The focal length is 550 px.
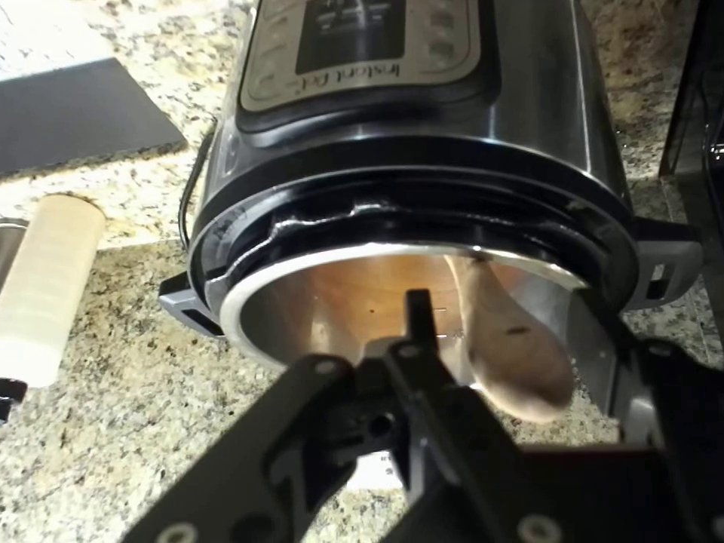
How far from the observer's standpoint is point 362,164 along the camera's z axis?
0.206 meters

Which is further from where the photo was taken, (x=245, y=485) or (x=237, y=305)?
(x=237, y=305)

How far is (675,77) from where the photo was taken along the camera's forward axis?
38.3 cm

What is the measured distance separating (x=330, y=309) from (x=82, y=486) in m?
0.318

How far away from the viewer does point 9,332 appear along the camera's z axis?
0.495 meters

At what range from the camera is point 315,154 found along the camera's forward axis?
8.41 inches

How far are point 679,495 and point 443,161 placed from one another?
0.147 metres

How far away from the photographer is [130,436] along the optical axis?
519 millimetres

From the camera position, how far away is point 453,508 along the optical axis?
0.267ft

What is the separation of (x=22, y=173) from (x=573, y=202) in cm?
52.1

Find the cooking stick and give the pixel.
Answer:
[513,343]

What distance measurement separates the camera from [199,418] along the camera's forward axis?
0.505 meters

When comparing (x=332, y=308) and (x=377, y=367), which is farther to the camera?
(x=332, y=308)

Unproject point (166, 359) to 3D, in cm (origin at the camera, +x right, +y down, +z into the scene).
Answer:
(-18.6, 8.4, 54.7)

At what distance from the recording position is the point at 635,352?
0.407 feet

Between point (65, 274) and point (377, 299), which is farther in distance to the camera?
point (65, 274)

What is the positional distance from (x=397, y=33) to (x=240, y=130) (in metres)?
0.076

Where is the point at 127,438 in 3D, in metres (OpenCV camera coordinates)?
(-0.211, 0.151, 0.518)
